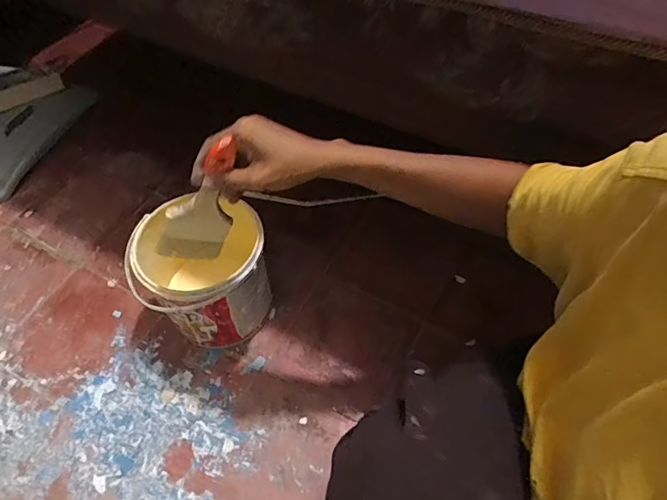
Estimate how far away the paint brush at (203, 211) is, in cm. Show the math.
Edges: (226, 134), (192, 259)
True size across the view ≈ 14.1 cm
Size in the image = √((226 - 192)² + (259 - 134)²) = 130 px
Focal length ≈ 450 px
Distance = focal length × true size / size in the image = 450 × 14.1 / 130 = 48.8 cm
